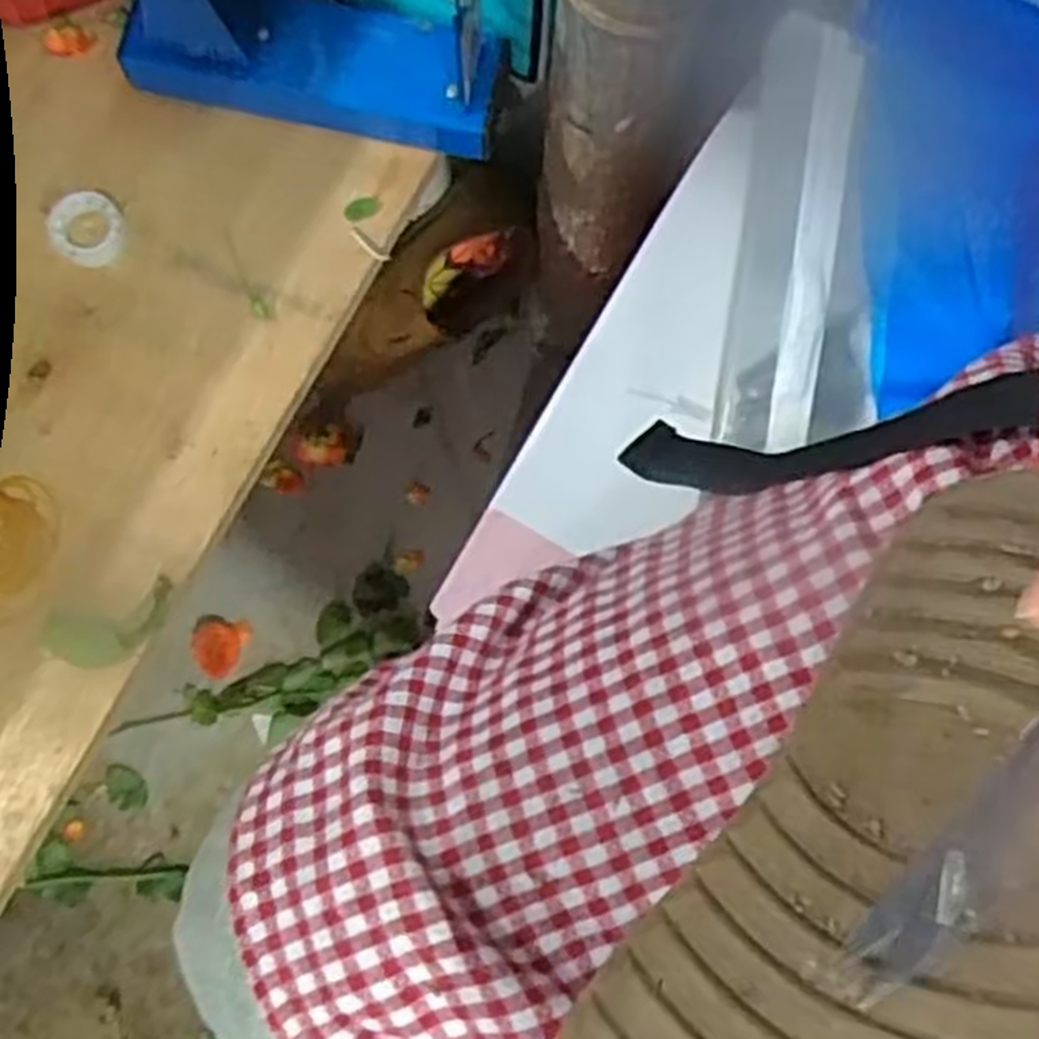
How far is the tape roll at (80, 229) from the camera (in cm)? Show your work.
Edge pixels: (45, 228), (125, 228)
True span ≈ 4.3 cm
Apparent span = 125 - 45 = 80 px
Focal length ≈ 1050 px
Distance from the camera = focal length × true span / apparent span = 1050 × 4.3 / 80 = 56.4 cm
